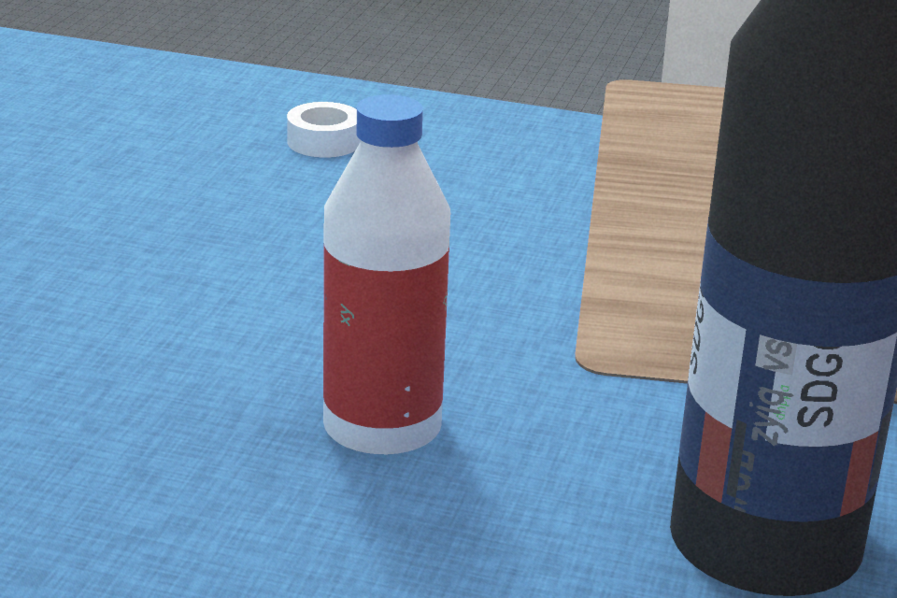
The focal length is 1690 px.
Q: Let me know the depth of the bottle at pixel column 385, row 287. Give it in centimeters. Number only.
A: 77.3
Q: From where this photo was taken, how far away is the surface at column 295, row 548 in centimeters? Number only.
A: 75.0
Q: Could you work out the distance between the surface at column 758, row 143 and the bottle at pixel column 385, row 287 in centimeters? Number only.
A: 20.1
Q: Please report the distance between the lens and the surface at column 738, row 95. Give it in centimeters. Number only.
A: 65.4
Q: the depth at the surface at column 719, row 490 in centimeters? Number only.
A: 72.3
Q: What's the range from the camera to the surface at column 758, row 143 in centimeters? Number only.
A: 64.9
Q: How much distance lies between the surface at column 737, row 345 and the surface at column 723, row 225, point to point in centimeters? Number only.
A: 5.0
Q: For this image, is the surface at column 737, row 345 less than 200 centimeters away from the camera?
A: yes
